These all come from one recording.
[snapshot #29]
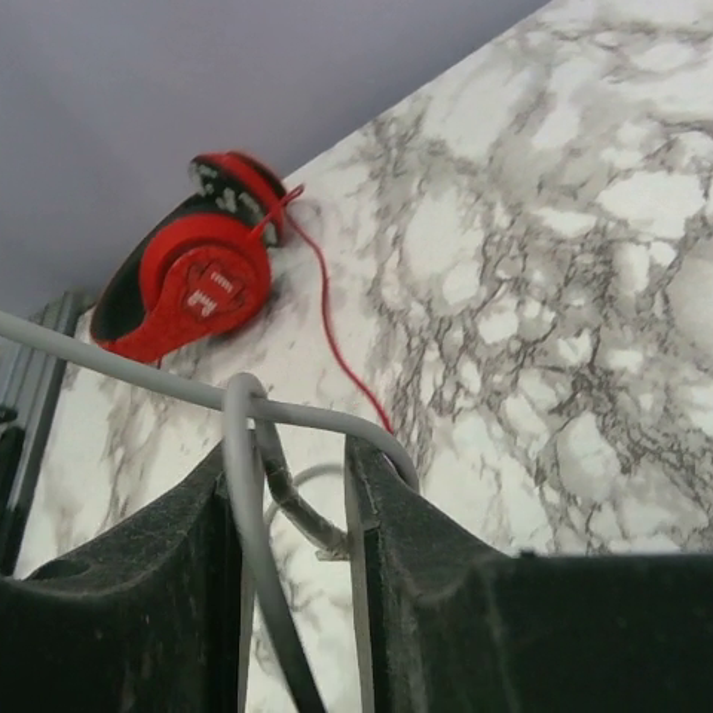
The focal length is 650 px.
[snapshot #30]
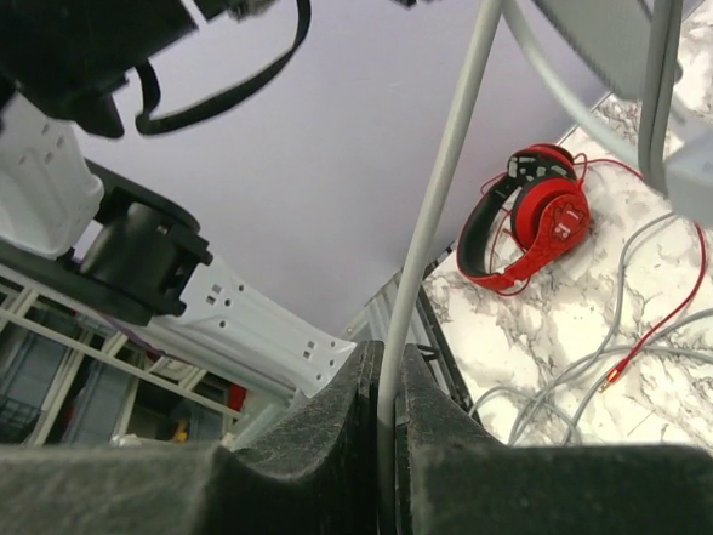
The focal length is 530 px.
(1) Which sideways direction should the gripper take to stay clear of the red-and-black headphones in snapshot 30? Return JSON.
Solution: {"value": "left"}
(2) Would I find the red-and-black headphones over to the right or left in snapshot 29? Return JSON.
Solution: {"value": "left"}
